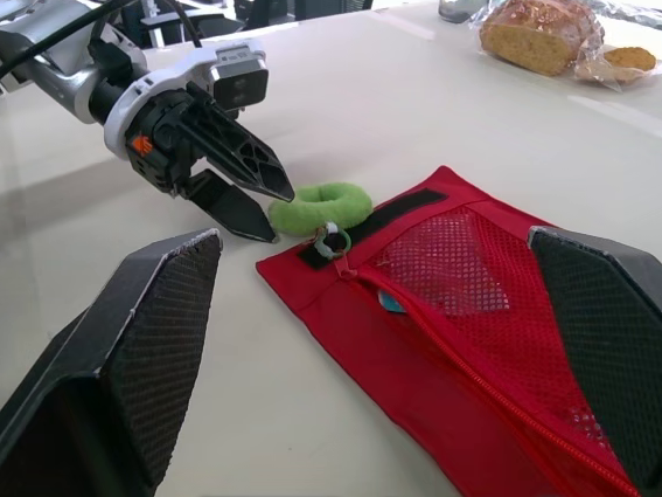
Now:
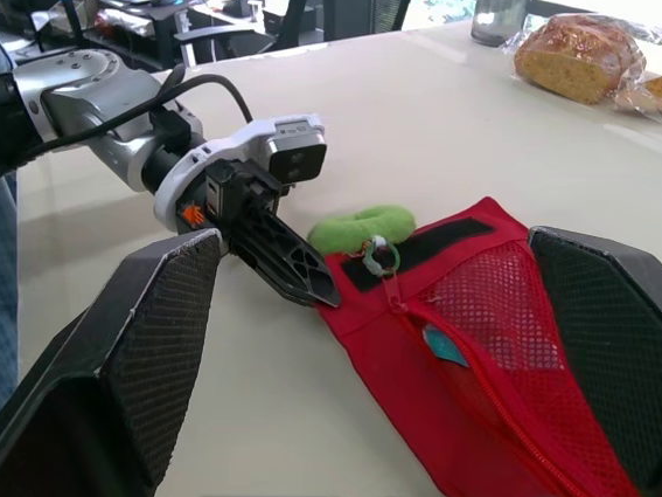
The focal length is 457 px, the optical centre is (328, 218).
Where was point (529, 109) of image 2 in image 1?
[493, 81]
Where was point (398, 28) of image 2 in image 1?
[367, 8]
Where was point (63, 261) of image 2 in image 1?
[25, 237]
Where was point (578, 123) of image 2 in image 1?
[540, 94]
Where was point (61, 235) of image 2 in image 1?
[22, 212]
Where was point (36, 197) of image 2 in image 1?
out of view
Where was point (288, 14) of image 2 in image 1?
out of view
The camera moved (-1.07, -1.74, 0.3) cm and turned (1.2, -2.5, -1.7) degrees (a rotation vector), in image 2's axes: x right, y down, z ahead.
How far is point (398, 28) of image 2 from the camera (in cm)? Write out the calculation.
Match in image 1: (367, 8)
Lens distortion: small
Corrected for the turn = (367, 8) rotated by (-1.2, 2.5, 1.7) degrees = (393, 20)
Parallax in y = 20 - 28 = -8 px, too small to triangulate
Depth ≈ 90.9 cm
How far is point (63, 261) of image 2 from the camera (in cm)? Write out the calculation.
Match in image 1: (25, 237)
Lens distortion: small
Corrected for the turn = (25, 237) rotated by (-1.2, 2.5, 1.7) degrees = (52, 237)
Parallax in y = 237 - 261 = -24 px
Pixels from centre = 237 - 218 = 19 px
Depth = (focal length × move down - pixels from centre × move ahead) / parallax = (457 × (-1.74) - 19 × 0.3) / (-24) = (-795.18 - 5.7) / (-24) = -800.88 / (-24) = 33.4 cm
